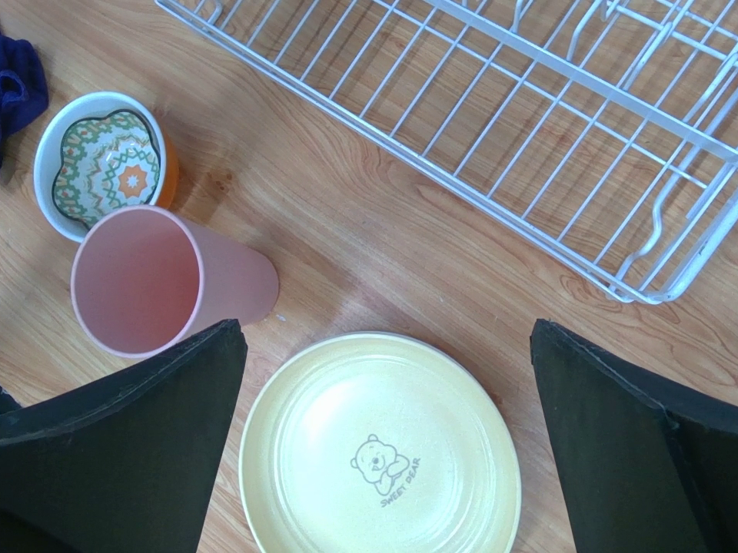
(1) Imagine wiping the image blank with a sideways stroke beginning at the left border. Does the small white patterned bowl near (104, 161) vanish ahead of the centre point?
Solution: yes
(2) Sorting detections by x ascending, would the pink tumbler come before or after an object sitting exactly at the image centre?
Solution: before
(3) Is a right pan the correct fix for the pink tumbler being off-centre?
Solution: no
